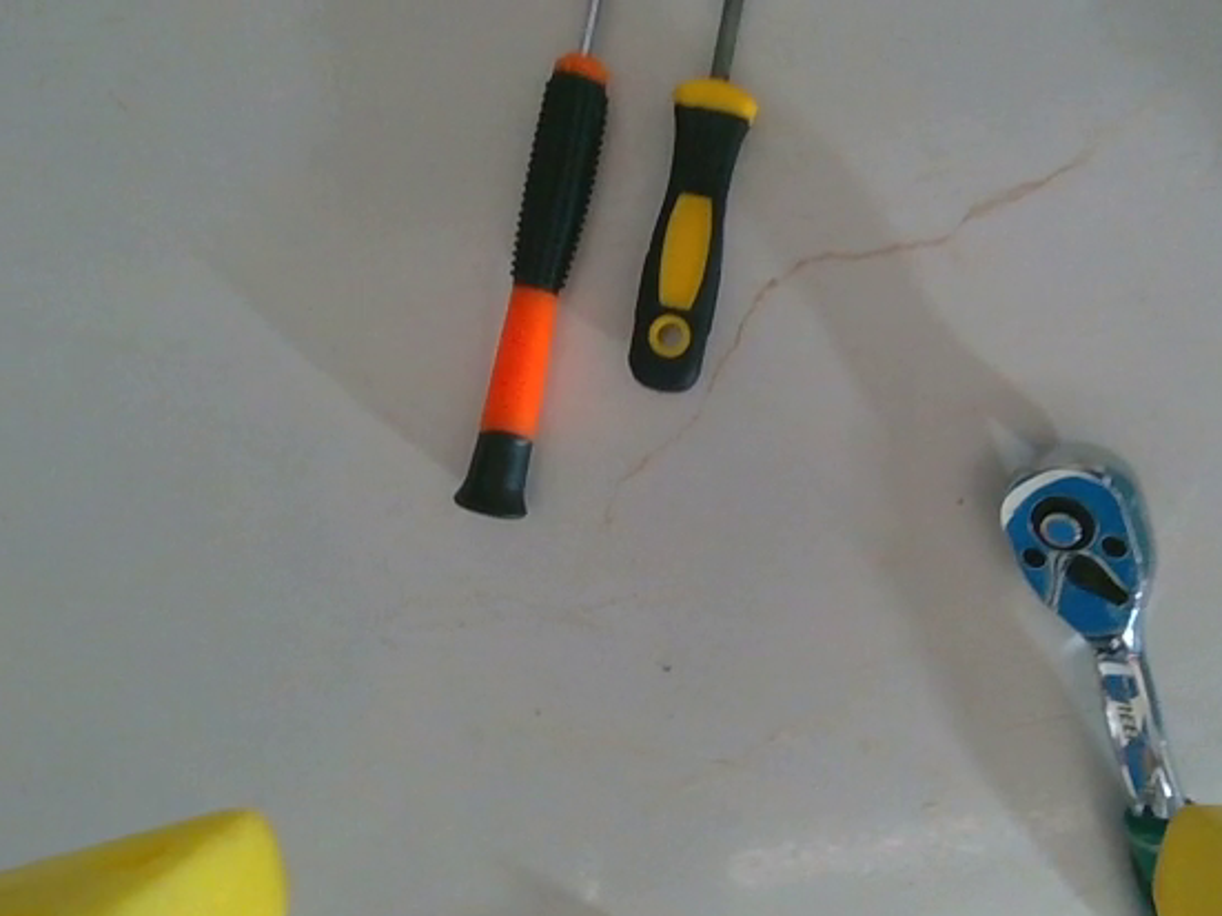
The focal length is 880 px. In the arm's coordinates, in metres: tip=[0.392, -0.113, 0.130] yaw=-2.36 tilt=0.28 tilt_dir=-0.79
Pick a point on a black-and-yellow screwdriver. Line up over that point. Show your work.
Black-and-yellow screwdriver: pixel (715, 116)
Going straight down, the gripper lands at: (717, 603)
Gap right in the image ≈ 0.002 m
Gap up in the image ≈ 0.103 m
Image right, in the arm's axes = (cos(yaw), sin(yaw)) = (cos(-2.36), sin(-2.36)) = (-0.710, -0.704)
Image up, in the arm's axes = (-sin(yaw), cos(yaw)) = (0.704, -0.710)
Move = gap right · image right + gap up · image up = 0.002 · (-0.710, -0.704) + 0.103 · (0.704, -0.710) = (0.071, -0.075) m
Target = tip + move = (0.392, -0.113) + (0.071, -0.075) = (0.463, -0.188) m
Length of the move = √(0.071² + (-0.075)²) = 0.103 m
Already lined up (within 0.02 m)? 0.103 ≥ 0.02, so no
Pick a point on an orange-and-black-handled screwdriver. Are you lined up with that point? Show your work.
Orange-and-black-handled screwdriver: pixel (577, 100)
Going straight down, the gripper lands at: (717, 603)
Gap right in the image ≈ -0.025 m
Gap up in the image ≈ 0.105 m
Image right, in the arm's axes = (cos(yaw), sin(yaw)) = (cos(-2.36), sin(-2.36)) = (-0.710, -0.704)
Image up, in the arm's axes = (-sin(yaw), cos(yaw)) = (0.704, -0.710)
Move = gap right · image right + gap up · image up = -0.025 · (-0.710, -0.704) + 0.105 · (0.704, -0.710) = (0.092, -0.057) m
Target = tip + move = (0.392, -0.113) + (0.092, -0.057) = (0.484, -0.170) m
Length of the move = √(0.092² + (-0.057)²) = 0.108 m
Lined up (within 0.02 m)? 0.108 ≥ 0.02, so no
